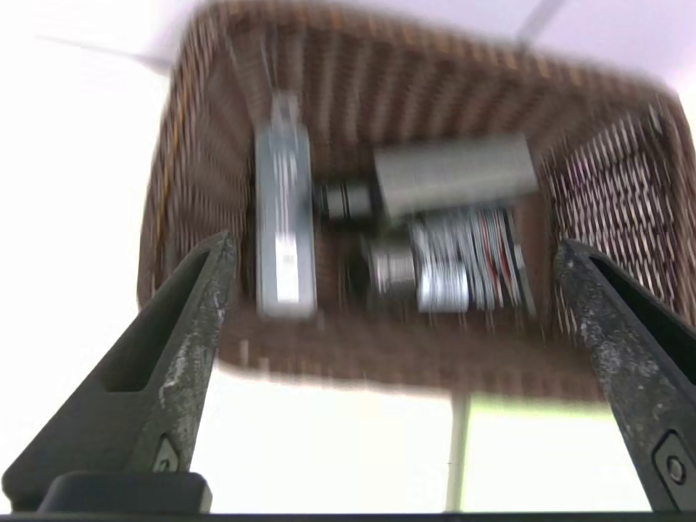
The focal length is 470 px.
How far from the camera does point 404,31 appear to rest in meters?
0.266

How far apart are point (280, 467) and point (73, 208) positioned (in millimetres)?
226

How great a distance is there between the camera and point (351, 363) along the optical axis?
0.229 meters

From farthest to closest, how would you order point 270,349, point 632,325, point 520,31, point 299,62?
point 299,62, point 520,31, point 270,349, point 632,325

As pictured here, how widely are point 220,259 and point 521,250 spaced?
276mm

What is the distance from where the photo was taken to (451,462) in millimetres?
320

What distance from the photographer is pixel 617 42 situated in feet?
0.877

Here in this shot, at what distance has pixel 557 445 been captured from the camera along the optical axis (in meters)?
0.332

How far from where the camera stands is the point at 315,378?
226 millimetres

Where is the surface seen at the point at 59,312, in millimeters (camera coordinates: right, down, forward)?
(-190, 34, 310)

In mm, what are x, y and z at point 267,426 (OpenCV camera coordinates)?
(-54, 110, 310)

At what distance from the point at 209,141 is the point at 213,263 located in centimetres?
18.5

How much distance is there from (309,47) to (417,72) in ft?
0.223

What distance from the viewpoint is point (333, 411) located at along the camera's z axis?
0.318m

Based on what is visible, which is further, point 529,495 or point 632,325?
point 529,495

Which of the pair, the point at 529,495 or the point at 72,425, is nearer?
the point at 72,425

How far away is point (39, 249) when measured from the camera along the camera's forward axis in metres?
0.317

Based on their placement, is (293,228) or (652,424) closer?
(652,424)

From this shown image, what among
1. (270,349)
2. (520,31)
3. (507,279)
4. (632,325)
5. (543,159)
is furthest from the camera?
(543,159)

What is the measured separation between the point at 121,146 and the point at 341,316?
0.203 metres

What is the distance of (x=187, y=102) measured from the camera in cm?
24.5

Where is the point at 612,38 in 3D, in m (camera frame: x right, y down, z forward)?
(0.152, -0.128, 0.264)

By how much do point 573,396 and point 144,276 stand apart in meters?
0.227
